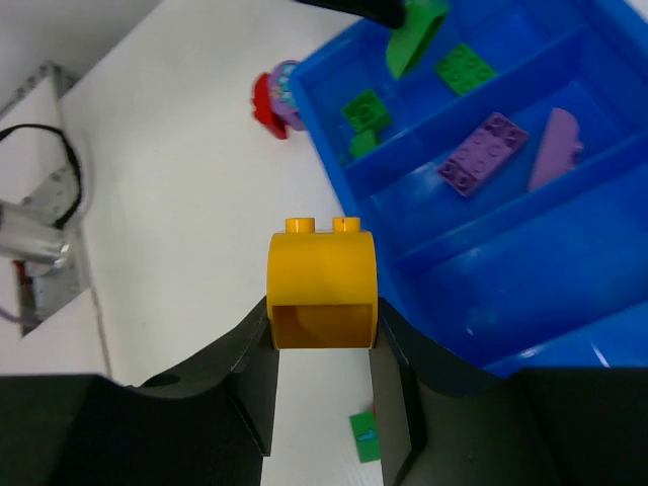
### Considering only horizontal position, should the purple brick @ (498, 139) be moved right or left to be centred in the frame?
left

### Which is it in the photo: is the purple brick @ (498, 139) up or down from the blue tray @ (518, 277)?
up

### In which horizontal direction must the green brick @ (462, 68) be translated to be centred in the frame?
left

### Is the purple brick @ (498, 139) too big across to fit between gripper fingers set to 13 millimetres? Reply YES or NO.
YES

